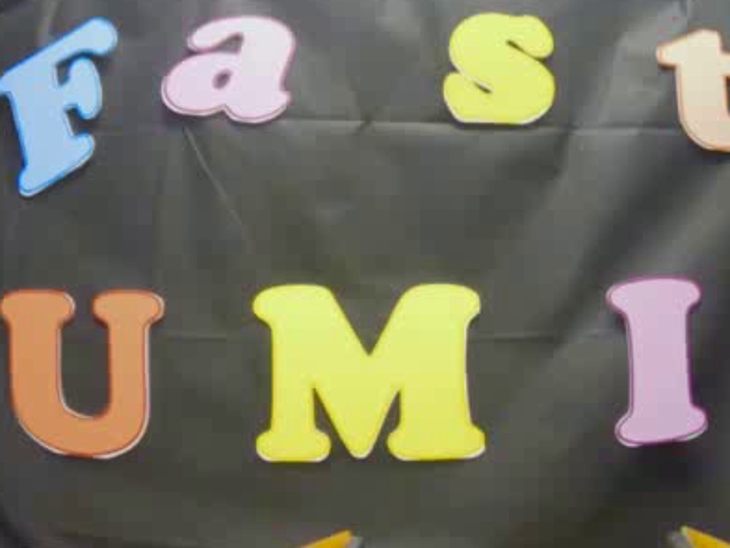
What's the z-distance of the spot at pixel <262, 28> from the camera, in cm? 98.3 cm
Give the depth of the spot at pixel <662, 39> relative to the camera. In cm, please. 90.8 cm
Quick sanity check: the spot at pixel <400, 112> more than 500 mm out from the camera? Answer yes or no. yes
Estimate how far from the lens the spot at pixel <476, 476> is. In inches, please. 33.6 in
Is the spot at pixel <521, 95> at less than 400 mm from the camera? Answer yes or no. no
